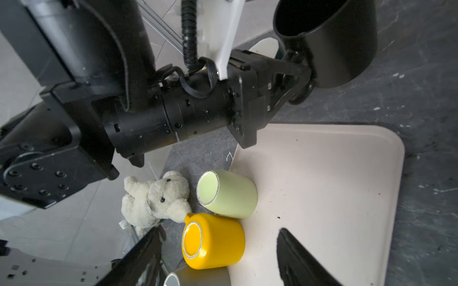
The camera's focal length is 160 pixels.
If x increases rightward in the image, is the image x of the yellow mug at [213, 235] minus the image x of the black mug at [325, 31] negative or positive? Answer in JSON. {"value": "negative"}
Once the picture is rotated 180 degrees, which would have the smaller top-origin y pixel value, the yellow mug at [213, 235] or the black mug at [325, 31]? Answer in JSON. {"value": "the yellow mug"}
If you guide a person facing the camera toward the black mug at [325, 31] by clock directions, with 12 straight ahead, is it closer to 3 o'clock or 9 o'clock? Answer in JSON. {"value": "9 o'clock"}
If the gripper ignored the item closer to the image's top edge, which of the black mug at [325, 31] or the yellow mug at [213, 235] would it pick? Answer in JSON. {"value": "the yellow mug"}
Suppose a depth sensor's output is colored so far things are bright and near things are dark. Which of the black mug at [325, 31] or the yellow mug at [213, 235] shows up darker? Answer in JSON. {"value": "the black mug"}
Using a camera frame where z increases straight out from the lens, is the z value of the black mug at [325, 31] smaller than that of the yellow mug at [213, 235]? Answer in JSON. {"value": "yes"}
